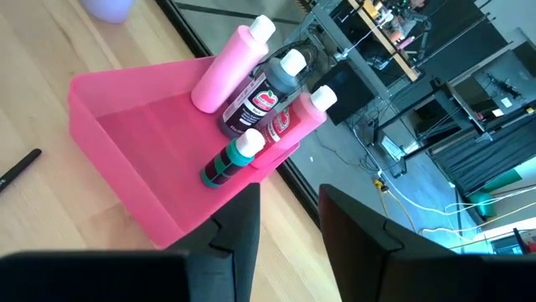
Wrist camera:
The pink tray at [147, 138], compared to the tall pink bottle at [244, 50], appears on the left side in the image.
For the pink tray at [147, 138] versus the tall pink bottle in the camera frame, the vertical direction is down.
